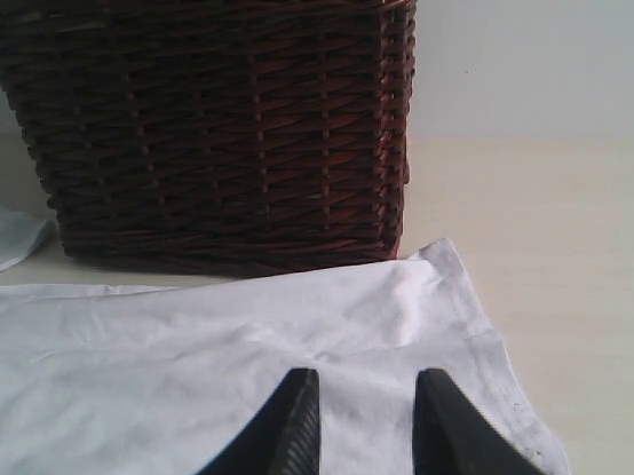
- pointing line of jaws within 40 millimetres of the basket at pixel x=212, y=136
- No.
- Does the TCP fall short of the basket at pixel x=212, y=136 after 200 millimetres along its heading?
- Yes.
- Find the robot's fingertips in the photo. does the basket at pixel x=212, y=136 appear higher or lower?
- Higher.
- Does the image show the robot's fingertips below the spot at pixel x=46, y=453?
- No.
